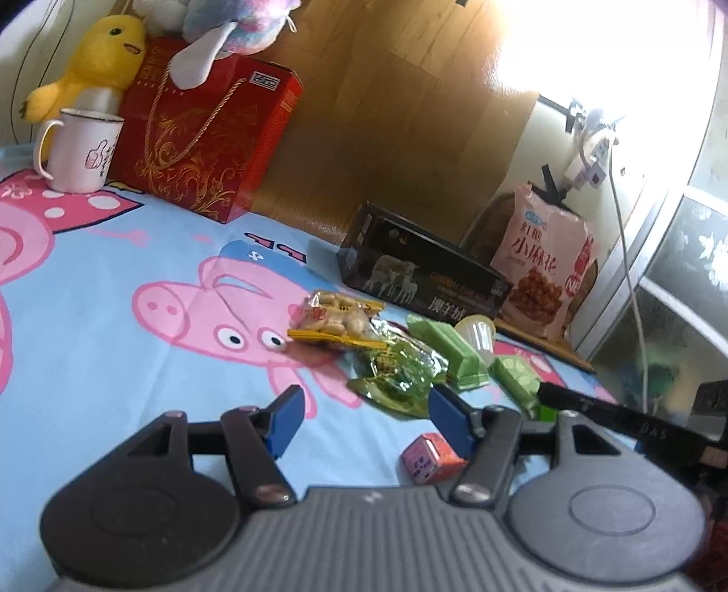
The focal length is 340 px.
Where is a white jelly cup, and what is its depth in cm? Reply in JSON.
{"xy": [475, 335], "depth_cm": 32.6}
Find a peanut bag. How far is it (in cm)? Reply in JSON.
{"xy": [339, 319], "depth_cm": 23.9}
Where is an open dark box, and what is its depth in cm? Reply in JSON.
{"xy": [422, 278], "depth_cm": 37.7}
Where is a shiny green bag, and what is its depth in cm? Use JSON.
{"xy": [400, 374], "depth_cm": 23.1}
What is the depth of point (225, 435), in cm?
8.1
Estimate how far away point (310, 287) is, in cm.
31.9
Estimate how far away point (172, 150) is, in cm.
31.5
